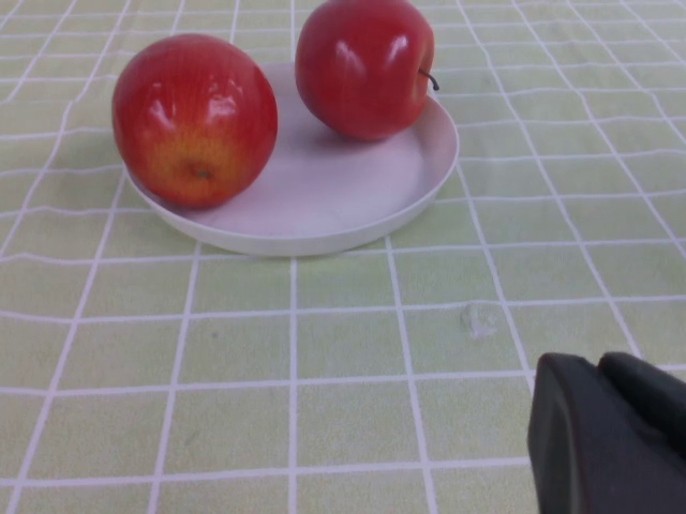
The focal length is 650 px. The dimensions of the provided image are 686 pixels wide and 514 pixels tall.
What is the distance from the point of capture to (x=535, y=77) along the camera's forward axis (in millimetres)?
467

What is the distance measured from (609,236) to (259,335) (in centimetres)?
18.7

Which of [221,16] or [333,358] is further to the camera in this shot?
[221,16]

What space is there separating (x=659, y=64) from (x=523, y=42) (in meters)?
0.100

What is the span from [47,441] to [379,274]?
161mm

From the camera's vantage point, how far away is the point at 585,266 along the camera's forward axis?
1.049 ft

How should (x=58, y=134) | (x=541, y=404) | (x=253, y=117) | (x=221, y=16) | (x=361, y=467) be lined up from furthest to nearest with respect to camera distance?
1. (x=221, y=16)
2. (x=58, y=134)
3. (x=253, y=117)
4. (x=361, y=467)
5. (x=541, y=404)

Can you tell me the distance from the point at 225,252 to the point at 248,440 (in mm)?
112

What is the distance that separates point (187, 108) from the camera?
296 mm

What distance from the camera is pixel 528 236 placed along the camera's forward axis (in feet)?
1.108

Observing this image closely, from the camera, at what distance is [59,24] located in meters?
0.542

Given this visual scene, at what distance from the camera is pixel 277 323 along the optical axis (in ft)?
0.967

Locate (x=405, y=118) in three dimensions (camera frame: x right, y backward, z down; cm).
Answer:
(3.7, -35.9, -8.2)

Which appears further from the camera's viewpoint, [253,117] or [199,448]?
[253,117]

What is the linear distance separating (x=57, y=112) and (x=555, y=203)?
323mm

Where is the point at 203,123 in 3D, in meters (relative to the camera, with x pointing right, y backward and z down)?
(-0.062, -0.299, -0.066)

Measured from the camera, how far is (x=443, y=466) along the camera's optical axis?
0.241 meters

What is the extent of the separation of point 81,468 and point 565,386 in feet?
0.666

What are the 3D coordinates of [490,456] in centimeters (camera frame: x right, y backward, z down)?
(5.7, -24.3, 7.2)

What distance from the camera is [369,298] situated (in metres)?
0.306

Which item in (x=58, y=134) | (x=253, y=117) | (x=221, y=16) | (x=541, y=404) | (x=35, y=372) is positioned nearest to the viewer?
(x=541, y=404)

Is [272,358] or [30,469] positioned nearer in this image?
[30,469]

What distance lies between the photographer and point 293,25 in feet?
1.763
